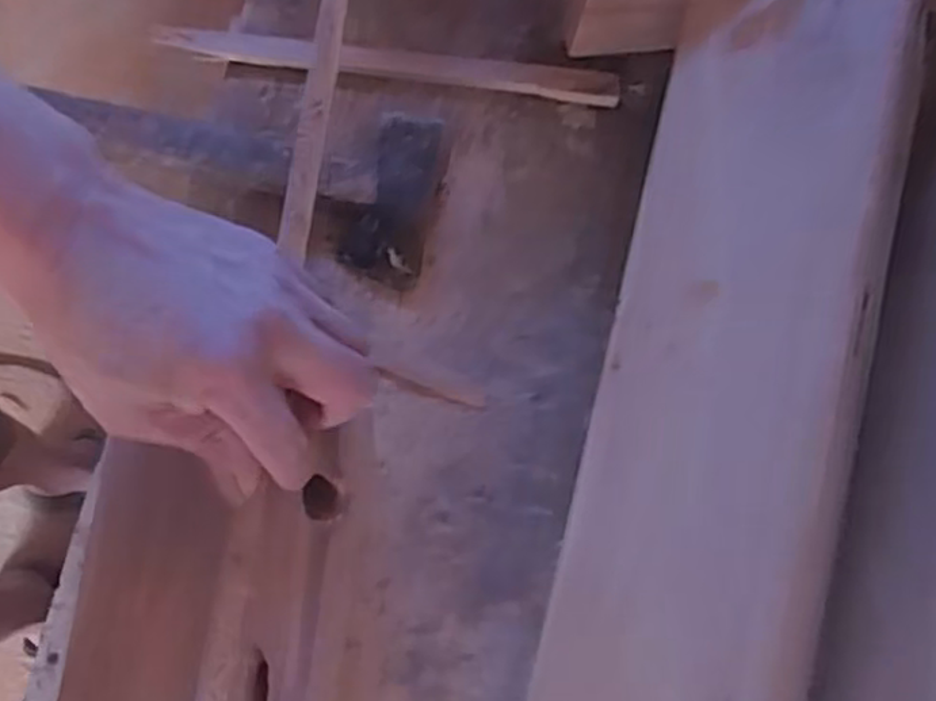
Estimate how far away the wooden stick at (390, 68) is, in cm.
55.8
